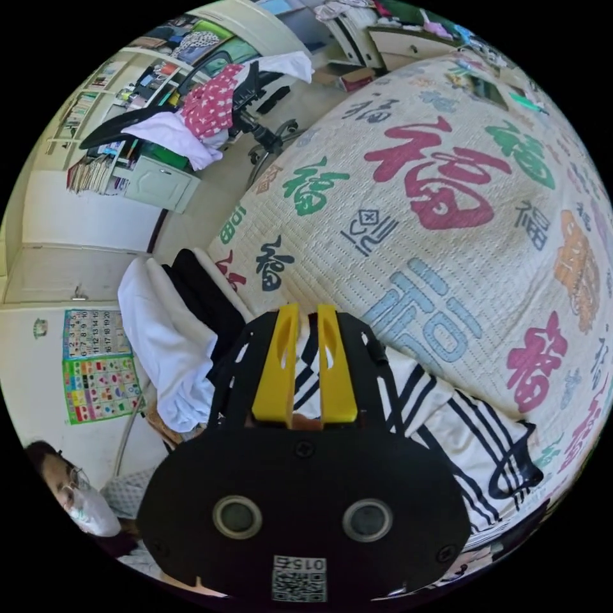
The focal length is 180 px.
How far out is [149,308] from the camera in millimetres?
209

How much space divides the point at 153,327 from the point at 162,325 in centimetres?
1.5

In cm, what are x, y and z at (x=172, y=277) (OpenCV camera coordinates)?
(-28.0, -7.7, 31.1)

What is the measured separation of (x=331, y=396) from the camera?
0.066 m

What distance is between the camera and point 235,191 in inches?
45.58

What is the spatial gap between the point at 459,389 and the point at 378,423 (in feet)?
0.708

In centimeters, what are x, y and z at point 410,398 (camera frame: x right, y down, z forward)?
(13.4, 10.9, 19.5)

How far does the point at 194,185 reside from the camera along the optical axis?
1463 mm

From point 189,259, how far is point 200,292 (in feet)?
0.380

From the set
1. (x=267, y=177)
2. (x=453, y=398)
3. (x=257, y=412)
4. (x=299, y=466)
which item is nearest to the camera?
(x=299, y=466)

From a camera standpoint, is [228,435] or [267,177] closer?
[228,435]

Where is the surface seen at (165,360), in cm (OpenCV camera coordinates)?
(-18.7, 6.1, 19.1)

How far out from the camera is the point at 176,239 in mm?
1672

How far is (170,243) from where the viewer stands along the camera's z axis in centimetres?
176.2

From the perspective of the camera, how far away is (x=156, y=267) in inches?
11.34

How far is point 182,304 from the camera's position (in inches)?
9.90

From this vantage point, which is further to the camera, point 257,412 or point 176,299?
point 176,299

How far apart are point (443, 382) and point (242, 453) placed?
0.240 metres

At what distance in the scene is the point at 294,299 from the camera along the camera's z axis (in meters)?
0.308

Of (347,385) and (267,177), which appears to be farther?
(267,177)

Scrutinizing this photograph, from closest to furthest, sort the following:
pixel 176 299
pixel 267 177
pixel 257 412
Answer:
pixel 257 412 < pixel 176 299 < pixel 267 177

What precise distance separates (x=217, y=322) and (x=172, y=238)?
2.309 meters

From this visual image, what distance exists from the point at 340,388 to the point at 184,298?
0.329 meters
